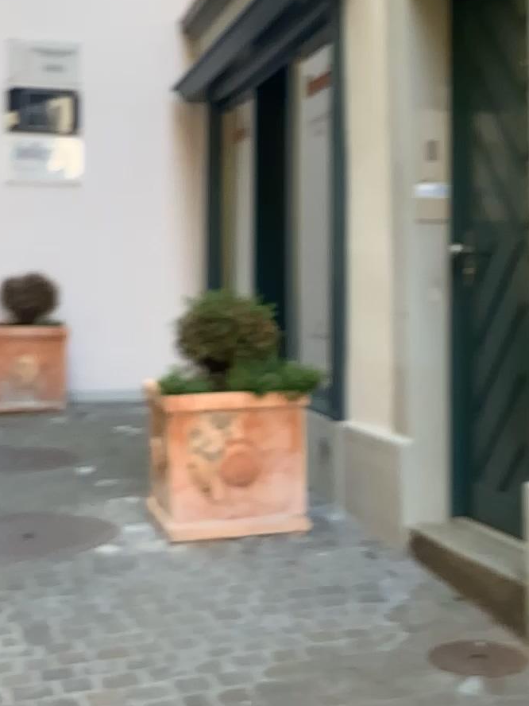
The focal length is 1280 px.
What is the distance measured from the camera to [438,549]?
4.56 m

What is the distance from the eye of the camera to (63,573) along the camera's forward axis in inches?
178

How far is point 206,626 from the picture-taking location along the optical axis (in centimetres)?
394

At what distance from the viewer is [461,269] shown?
15.4 ft

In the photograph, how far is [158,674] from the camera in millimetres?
3559

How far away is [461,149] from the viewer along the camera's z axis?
468 cm

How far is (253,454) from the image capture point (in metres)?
4.95

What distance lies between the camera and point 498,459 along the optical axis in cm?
462

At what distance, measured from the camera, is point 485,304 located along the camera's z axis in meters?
4.62
